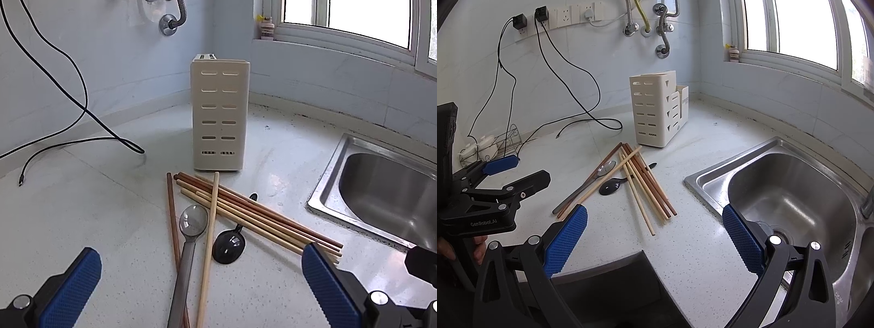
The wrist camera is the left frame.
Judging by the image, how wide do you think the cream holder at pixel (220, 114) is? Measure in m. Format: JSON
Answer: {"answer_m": 0.076}
